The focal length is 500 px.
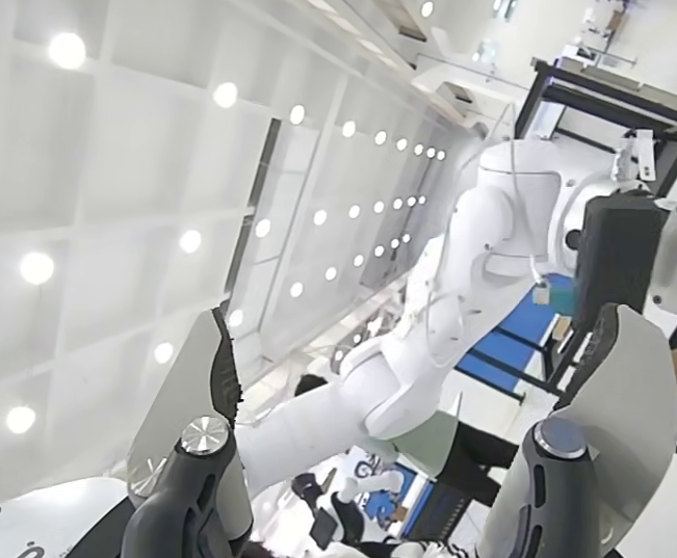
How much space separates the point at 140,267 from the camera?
4.217 metres

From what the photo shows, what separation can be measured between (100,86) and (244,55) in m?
1.371

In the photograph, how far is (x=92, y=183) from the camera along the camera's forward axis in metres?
3.579

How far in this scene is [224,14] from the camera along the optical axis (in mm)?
4048

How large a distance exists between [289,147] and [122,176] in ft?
6.250

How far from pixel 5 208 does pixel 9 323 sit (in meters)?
0.818

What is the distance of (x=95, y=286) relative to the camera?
12.801 ft

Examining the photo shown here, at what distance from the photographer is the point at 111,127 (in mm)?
3559

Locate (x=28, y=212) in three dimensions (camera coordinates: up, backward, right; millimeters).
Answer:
(400, -3270, -2057)

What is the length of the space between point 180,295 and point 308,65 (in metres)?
2.565

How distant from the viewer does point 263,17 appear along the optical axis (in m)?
4.340

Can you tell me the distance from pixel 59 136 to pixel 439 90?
4.289 meters

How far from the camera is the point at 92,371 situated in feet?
13.668

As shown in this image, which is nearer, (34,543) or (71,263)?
(34,543)

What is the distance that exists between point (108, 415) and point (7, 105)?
276.5cm

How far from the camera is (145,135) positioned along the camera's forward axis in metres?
3.802

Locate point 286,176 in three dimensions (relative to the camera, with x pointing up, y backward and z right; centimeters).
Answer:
(101.7, -539.2, -67.7)

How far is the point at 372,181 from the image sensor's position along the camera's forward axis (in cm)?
655.3

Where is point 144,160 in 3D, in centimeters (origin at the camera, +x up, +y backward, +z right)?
(85.5, -387.6, -155.3)
